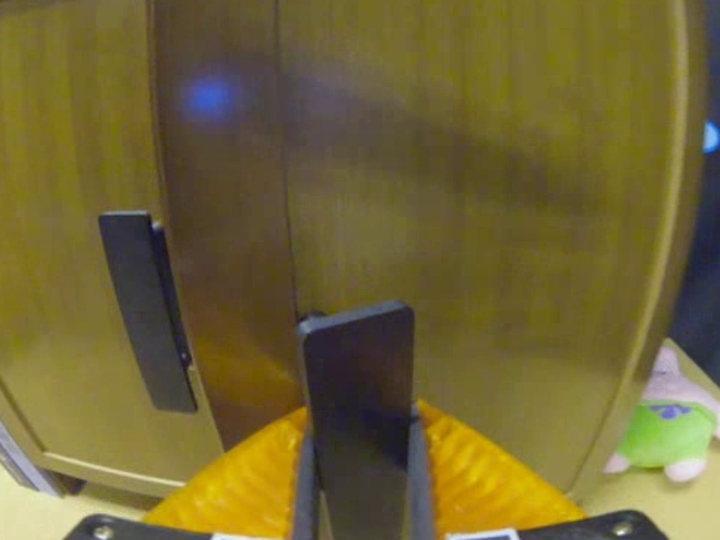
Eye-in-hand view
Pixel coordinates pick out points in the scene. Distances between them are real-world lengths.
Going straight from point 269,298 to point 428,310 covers 5.0 cm.
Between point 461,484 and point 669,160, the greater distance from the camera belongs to point 669,160.
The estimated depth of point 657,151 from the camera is 13.6 cm.
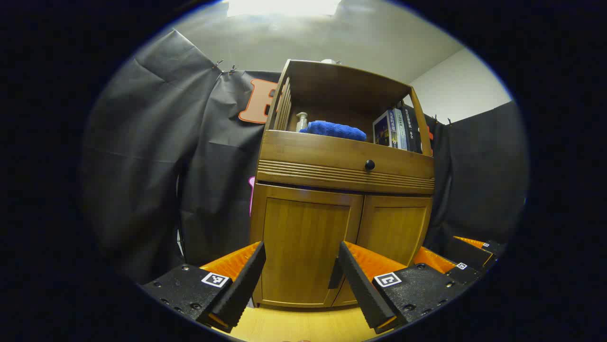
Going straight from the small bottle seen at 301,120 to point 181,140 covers 54.4 cm.
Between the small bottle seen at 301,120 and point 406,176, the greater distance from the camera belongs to the small bottle seen at 301,120.
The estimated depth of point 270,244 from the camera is 32.4 cm.
